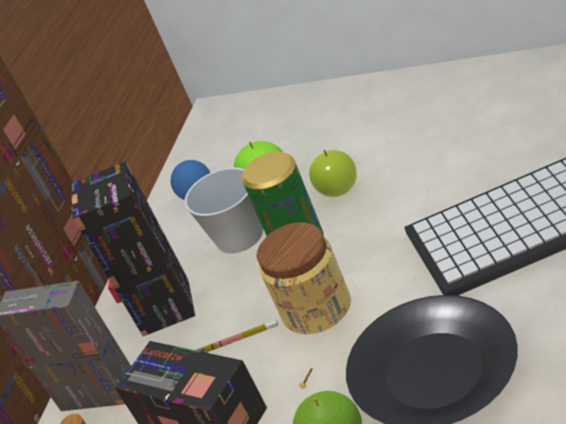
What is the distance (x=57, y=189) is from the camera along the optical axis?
1.782 meters

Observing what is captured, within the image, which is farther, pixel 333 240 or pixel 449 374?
pixel 333 240

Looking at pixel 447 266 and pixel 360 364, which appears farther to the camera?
pixel 447 266

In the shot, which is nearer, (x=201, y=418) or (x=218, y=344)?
(x=201, y=418)

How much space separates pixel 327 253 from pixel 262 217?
13.7 centimetres

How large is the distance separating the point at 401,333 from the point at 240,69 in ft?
2.038

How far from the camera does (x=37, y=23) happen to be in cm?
425.5

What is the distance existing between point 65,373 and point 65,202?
2.391 ft

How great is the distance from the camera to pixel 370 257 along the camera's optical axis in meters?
1.192

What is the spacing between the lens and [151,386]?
103.1 cm

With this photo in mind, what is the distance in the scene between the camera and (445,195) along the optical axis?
123.3 cm

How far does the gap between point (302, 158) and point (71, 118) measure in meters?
2.269

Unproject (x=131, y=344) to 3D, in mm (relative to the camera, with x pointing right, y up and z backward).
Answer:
(-180, -158, -1211)

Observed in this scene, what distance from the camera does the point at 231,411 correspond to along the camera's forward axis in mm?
1010

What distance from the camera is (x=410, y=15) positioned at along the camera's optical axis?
1421mm

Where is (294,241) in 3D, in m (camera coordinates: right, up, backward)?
(0.013, -0.032, -1.093)

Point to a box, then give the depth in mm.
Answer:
(132, 248), 1138 mm

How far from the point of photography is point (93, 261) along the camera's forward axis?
186.5cm
